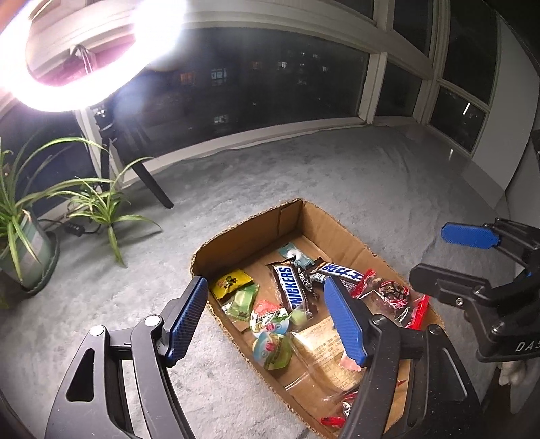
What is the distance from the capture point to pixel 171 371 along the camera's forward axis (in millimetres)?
169

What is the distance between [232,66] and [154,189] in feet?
1.088

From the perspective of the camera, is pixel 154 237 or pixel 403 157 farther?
pixel 403 157

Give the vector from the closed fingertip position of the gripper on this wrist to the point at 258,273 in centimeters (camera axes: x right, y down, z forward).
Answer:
(-1.0, 2.7, 12.7)

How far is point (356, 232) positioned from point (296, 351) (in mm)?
213

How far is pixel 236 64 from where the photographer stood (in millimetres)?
373

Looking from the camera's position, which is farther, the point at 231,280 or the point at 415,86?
the point at 415,86

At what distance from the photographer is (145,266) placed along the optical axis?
0.259 metres

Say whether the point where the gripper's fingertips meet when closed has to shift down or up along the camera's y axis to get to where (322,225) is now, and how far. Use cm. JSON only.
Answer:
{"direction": "up", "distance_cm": 3.3}

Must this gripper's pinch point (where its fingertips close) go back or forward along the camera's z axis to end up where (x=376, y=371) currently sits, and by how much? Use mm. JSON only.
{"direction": "back", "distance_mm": 86}

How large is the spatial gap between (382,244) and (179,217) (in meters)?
0.339

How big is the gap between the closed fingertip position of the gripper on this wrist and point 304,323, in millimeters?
103

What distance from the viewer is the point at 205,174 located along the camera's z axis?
0.411 meters

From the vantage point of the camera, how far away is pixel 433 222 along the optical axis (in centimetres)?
34.0

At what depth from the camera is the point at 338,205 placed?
35.9cm

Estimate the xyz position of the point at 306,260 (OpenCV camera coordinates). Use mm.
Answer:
(53, 48, 264)

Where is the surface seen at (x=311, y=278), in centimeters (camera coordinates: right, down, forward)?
(5.4, 6.5, 23.9)

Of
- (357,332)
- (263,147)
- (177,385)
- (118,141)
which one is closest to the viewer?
(357,332)

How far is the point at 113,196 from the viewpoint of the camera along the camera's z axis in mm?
248

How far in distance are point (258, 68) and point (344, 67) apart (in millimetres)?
333

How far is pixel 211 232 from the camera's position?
1.011 ft

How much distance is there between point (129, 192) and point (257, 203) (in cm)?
27.9

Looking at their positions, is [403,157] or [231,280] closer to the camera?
[231,280]

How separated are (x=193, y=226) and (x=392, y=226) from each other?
34.4 centimetres

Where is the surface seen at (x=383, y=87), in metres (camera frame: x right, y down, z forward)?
(0.517, -0.600, 0.654)

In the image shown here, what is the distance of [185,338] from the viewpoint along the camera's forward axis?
0.245ft

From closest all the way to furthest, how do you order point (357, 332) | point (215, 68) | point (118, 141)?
point (357, 332) < point (118, 141) < point (215, 68)
